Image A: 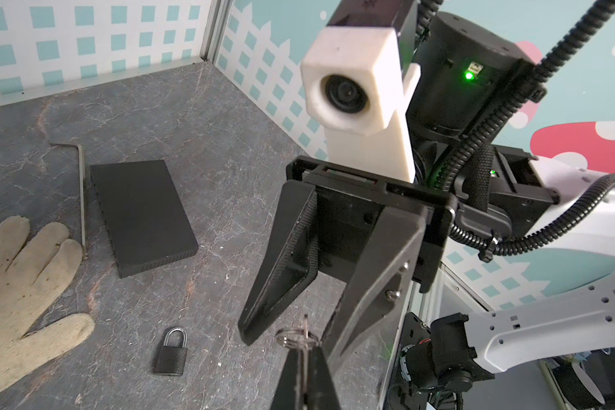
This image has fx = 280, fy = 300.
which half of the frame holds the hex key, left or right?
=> left
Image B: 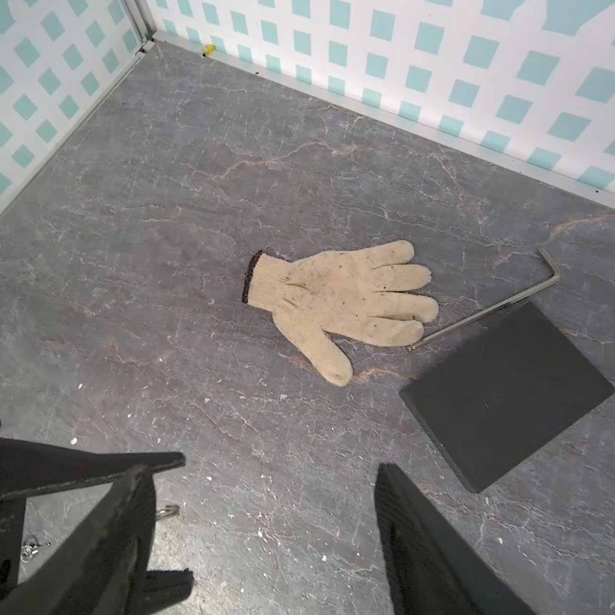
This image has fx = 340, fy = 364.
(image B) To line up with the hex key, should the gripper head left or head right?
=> right
